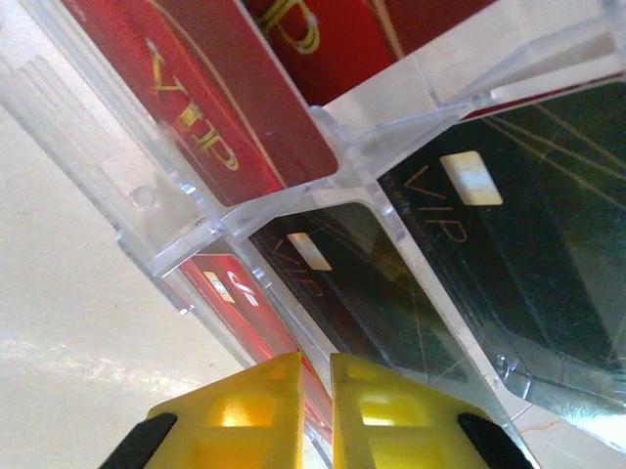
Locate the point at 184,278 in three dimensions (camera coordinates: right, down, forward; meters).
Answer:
(-0.042, 0.015, 0.128)

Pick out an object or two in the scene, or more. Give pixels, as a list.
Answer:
- credit cards (206, 128)
- clear tray (391, 131)

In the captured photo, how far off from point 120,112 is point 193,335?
77 millimetres

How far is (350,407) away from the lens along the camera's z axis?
67 millimetres

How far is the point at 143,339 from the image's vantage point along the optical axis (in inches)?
5.19

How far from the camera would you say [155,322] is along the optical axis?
131 mm

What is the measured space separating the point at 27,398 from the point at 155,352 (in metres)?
0.043

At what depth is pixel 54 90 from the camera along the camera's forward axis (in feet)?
0.360

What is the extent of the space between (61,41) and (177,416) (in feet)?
0.352

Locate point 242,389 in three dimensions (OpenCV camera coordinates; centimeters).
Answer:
(-1.3, 2.9, 7.2)

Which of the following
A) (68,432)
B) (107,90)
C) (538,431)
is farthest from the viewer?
(538,431)

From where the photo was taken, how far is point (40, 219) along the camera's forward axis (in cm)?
11.6

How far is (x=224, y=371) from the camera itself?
141mm

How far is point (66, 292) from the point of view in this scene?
123mm

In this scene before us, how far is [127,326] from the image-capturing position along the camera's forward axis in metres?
0.130

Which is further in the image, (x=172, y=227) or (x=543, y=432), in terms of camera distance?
(x=543, y=432)

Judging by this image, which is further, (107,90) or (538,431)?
(538,431)

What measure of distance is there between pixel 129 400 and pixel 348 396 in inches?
3.98
